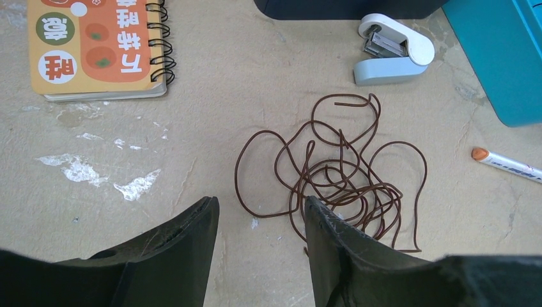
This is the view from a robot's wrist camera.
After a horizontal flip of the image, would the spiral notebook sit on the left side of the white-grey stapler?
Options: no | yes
no
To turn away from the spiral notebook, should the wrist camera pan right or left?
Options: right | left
right
